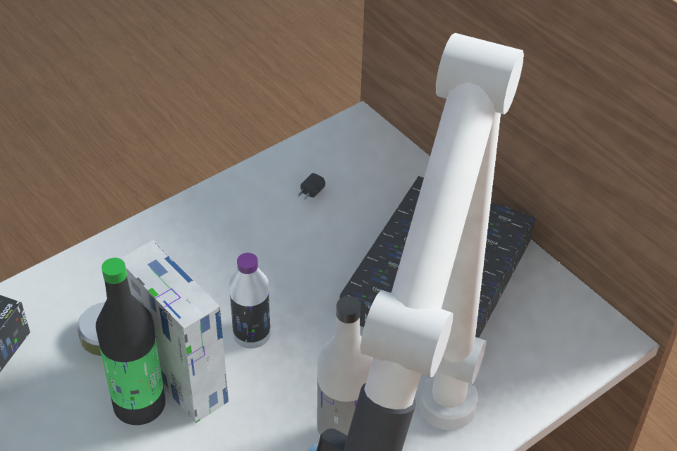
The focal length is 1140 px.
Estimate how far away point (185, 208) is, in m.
1.941
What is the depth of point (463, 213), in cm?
108.2
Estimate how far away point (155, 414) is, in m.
1.640
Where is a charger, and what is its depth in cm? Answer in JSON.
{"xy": [312, 185], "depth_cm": 194.8}
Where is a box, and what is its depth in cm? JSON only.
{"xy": [181, 330], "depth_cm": 149.4}
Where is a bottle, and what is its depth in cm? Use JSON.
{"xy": [249, 303], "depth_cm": 166.1}
